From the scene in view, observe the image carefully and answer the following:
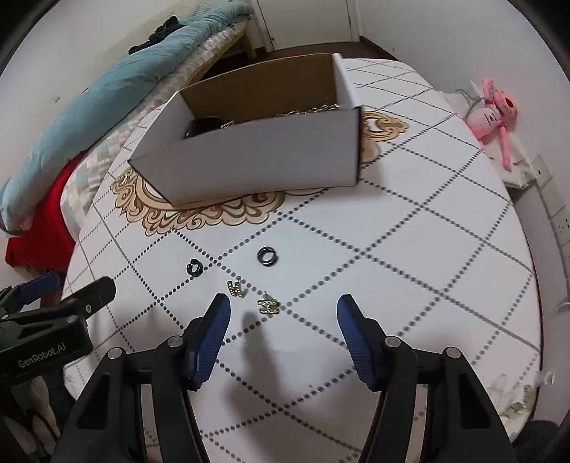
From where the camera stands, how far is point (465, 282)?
0.111m

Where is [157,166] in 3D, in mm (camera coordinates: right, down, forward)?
(-99, -60, 145)

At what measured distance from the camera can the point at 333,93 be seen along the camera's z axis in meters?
0.187

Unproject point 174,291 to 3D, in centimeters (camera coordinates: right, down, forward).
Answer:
(-8.7, 3.9, 15.8)

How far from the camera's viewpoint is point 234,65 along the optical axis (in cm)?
151.1

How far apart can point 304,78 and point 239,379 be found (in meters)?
0.264

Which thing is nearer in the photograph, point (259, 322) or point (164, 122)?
point (259, 322)

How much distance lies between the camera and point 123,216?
219 millimetres

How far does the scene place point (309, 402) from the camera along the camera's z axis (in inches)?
4.18

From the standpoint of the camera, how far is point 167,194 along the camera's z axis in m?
0.180

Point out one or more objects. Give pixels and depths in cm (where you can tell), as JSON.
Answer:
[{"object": "patterned table", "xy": [410, 249], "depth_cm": 13.1}, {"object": "white cardboard box", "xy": [257, 157], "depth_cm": 14.0}, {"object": "pink plush toy", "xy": [493, 114]}]

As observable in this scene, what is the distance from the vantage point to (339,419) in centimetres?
9.7

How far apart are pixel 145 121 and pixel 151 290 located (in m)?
0.396

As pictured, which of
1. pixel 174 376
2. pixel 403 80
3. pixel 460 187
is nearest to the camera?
pixel 174 376

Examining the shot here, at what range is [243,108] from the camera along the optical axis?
8.32 inches

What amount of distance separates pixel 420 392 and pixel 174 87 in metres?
0.812

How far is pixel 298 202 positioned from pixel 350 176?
0.044 m

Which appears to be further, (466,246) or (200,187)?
(200,187)
